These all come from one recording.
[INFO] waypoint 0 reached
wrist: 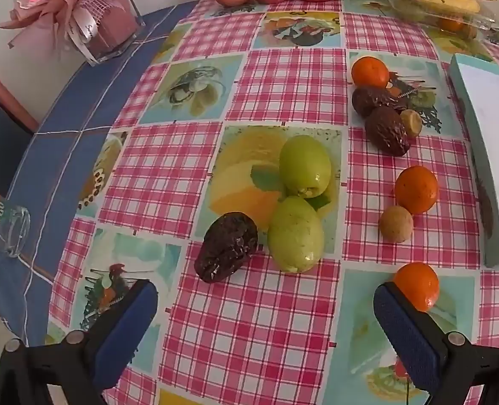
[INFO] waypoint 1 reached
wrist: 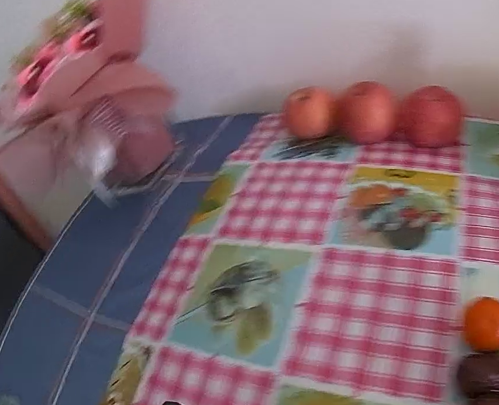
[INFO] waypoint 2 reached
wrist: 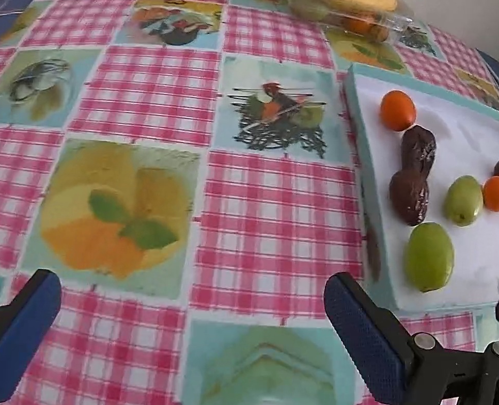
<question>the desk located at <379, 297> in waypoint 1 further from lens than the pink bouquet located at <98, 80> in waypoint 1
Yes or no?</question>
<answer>No</answer>
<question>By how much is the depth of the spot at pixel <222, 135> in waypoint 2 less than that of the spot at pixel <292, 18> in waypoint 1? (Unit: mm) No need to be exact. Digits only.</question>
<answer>202</answer>
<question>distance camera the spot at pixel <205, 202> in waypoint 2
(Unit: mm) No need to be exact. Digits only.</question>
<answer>228</answer>
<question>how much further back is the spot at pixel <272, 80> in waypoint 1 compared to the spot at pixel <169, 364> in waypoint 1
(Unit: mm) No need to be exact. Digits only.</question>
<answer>244</answer>
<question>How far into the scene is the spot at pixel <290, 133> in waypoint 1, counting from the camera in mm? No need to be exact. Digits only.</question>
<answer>478</answer>
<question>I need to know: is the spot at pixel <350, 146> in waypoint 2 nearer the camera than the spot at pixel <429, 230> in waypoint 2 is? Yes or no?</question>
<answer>No</answer>
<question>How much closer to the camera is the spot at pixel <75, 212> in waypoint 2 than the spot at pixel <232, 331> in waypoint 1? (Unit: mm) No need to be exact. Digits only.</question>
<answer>95</answer>
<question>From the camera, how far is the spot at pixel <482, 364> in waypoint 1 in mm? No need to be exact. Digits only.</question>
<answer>175</answer>
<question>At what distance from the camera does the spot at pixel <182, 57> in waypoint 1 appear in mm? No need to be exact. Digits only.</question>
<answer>583</answer>
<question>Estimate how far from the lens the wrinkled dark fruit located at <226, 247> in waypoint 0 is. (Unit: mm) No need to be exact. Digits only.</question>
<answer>178</answer>
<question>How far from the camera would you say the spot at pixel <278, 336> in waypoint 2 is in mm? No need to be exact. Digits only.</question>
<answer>193</answer>
